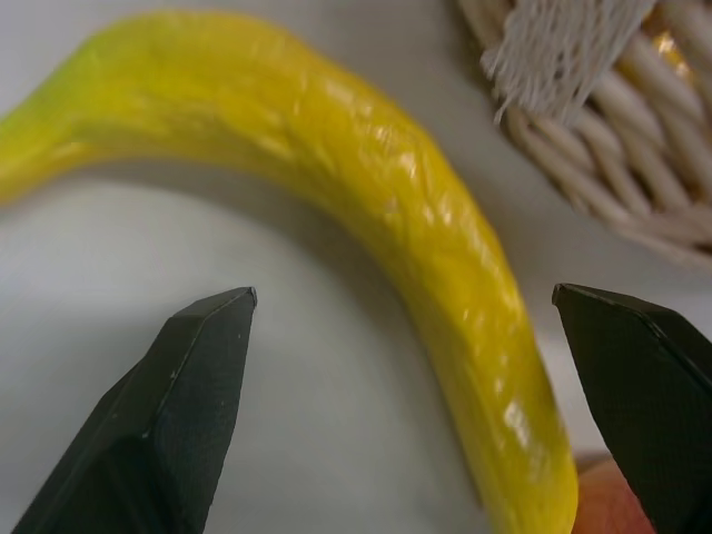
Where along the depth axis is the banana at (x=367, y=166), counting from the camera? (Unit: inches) 3.3 inches
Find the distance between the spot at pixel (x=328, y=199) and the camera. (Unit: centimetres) 9.3 centimetres
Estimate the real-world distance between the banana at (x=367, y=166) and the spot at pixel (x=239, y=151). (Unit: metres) 0.026 metres
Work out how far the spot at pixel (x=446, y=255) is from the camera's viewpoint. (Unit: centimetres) 9.0 centimetres
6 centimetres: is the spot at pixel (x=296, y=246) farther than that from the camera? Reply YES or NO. YES
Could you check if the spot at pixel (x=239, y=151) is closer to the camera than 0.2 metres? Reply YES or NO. YES
